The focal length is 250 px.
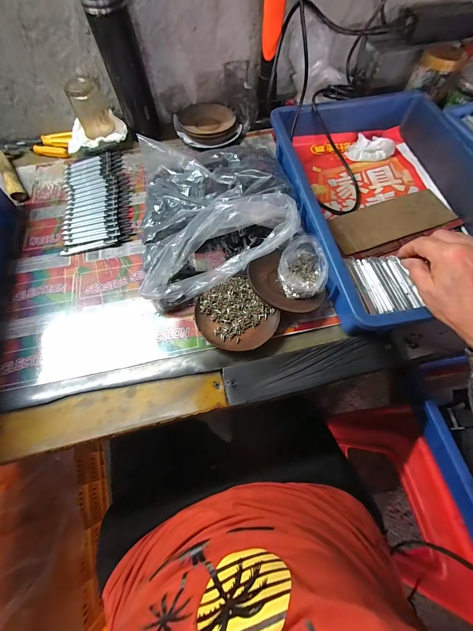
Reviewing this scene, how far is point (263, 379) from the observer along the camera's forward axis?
12.52 inches

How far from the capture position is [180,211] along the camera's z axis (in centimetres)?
42.6

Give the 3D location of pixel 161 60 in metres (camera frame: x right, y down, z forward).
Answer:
(-0.143, -0.483, 0.482)

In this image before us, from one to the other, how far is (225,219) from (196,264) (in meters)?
0.083

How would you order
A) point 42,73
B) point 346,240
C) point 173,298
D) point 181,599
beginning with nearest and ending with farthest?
point 181,599 < point 173,298 < point 346,240 < point 42,73

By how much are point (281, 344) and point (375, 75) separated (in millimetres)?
594

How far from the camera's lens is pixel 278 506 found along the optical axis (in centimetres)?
31.9

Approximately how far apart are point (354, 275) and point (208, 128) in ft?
1.432

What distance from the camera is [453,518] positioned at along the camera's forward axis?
0.373 meters

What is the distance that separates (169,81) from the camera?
512 mm

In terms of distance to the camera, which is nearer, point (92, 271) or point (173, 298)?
point (173, 298)

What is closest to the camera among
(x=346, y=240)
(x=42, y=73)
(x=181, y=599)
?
(x=181, y=599)

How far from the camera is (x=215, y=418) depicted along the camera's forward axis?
921 millimetres

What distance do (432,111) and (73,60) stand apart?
644mm

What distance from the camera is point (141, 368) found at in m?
0.332

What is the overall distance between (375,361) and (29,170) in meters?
0.706

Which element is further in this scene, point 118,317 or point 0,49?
point 0,49

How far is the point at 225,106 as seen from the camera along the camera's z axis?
0.578 metres

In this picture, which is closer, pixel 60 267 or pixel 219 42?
pixel 60 267

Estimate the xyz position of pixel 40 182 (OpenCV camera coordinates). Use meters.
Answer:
(-0.377, -0.256, 0.490)

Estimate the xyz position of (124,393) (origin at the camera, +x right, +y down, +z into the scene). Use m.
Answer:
(-0.143, 0.099, 0.323)

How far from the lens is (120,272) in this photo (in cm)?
40.3

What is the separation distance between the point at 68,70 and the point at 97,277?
1.295 ft
